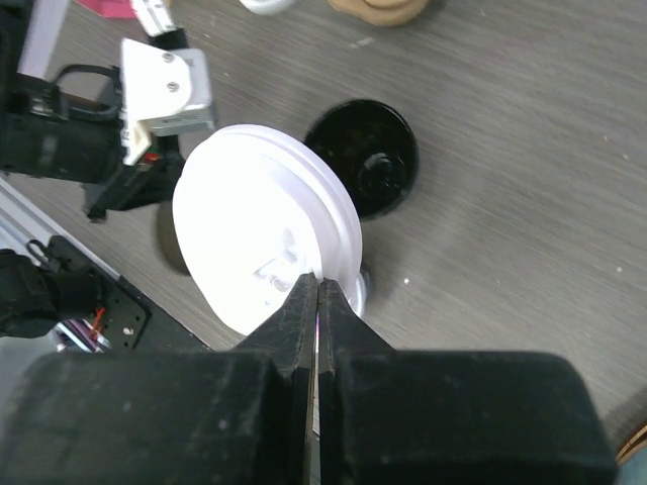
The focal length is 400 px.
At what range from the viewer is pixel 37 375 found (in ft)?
0.109

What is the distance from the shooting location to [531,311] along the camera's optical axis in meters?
0.343

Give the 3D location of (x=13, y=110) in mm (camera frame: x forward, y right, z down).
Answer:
(219, -174, -74)

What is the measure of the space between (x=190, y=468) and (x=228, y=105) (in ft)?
1.530

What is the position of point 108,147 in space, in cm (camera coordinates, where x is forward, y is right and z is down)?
(25.8, -14.2, -6.3)

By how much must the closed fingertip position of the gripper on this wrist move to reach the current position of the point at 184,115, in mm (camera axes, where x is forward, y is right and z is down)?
(75, -77, -90)

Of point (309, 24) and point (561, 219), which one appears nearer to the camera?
point (561, 219)

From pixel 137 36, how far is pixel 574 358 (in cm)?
59.8

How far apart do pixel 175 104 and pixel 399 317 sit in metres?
0.273

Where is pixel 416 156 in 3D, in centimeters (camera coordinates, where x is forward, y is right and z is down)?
(27.5, 6.3, -6.0)

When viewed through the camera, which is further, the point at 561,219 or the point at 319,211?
the point at 561,219

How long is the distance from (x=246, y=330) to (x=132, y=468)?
14.4 cm

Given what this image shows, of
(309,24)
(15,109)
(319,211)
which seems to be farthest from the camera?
(309,24)

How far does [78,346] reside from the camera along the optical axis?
1.783ft

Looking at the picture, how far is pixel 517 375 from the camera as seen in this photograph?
0.033 m

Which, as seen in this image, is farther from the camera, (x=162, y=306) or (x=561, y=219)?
(x=162, y=306)

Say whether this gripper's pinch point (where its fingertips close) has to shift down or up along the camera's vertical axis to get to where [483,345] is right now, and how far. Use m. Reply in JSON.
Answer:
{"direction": "down", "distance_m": 0.075}

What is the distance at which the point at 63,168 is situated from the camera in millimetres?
249

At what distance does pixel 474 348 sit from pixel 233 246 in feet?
0.925

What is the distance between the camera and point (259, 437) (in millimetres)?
39

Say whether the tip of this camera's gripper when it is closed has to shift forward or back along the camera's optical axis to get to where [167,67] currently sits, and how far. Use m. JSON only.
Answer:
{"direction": "forward", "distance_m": 0.065}

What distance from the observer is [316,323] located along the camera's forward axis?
10.2 centimetres

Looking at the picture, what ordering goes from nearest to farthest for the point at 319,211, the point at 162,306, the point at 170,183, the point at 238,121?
1. the point at 319,211
2. the point at 170,183
3. the point at 238,121
4. the point at 162,306

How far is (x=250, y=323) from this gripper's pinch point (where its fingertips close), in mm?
39

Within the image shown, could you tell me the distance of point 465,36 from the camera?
14.12 inches

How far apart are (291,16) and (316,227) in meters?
0.374

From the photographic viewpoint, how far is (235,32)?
44.6 centimetres
